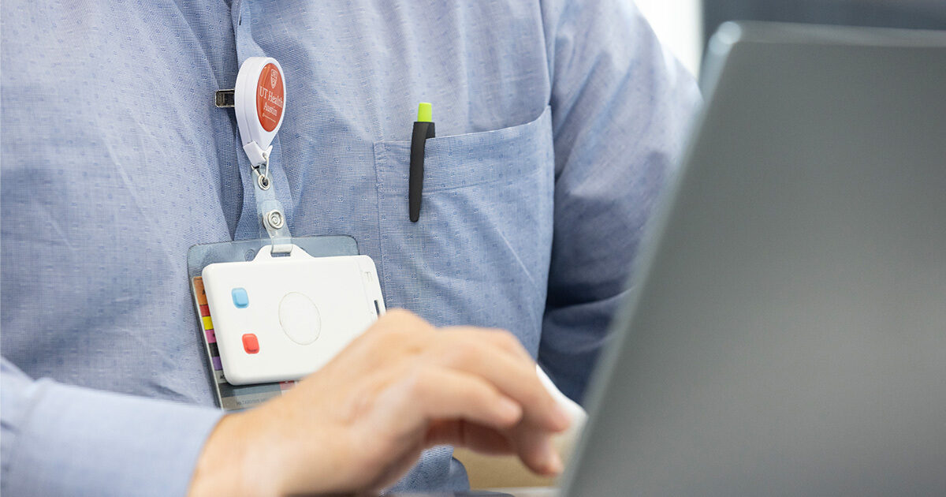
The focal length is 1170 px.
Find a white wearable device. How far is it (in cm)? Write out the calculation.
Location: (288, 312)
Opposite edges: (214, 330), (379, 287)
Apparent span = √((379 - 214)² + (330 - 287)²) = 171 px
True span ≈ 8.3 cm
Depth = focal length × true span / apparent span = 1170 × 8.3 / 171 = 56.8 cm
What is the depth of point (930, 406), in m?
0.36
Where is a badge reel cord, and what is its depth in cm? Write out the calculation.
Location: (259, 136)
Opposite edges: (251, 57), (276, 255)
Apparent span = √((276 - 251)² + (255 - 57)²) = 200 px
True span ≈ 10.1 cm
Depth = focal length × true span / apparent span = 1170 × 10.1 / 200 = 59.1 cm
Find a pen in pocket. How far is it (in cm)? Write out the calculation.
Location: (418, 157)
Opposite edges: (411, 222), (425, 102)
Apparent span = √((425 - 411)² + (222 - 102)²) = 121 px
True span ≈ 6.4 cm
Depth = focal length × true span / apparent span = 1170 × 6.4 / 121 = 61.9 cm
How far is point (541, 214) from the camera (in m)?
0.67
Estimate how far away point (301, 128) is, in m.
0.61
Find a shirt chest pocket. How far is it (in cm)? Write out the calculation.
Location: (471, 226)
Opposite edges: (456, 323), (486, 132)
Apparent span = √((486 - 456)² + (323 - 132)²) = 193 px
True span ≈ 10.5 cm
Depth = focal length × true span / apparent span = 1170 × 10.5 / 193 = 63.7 cm
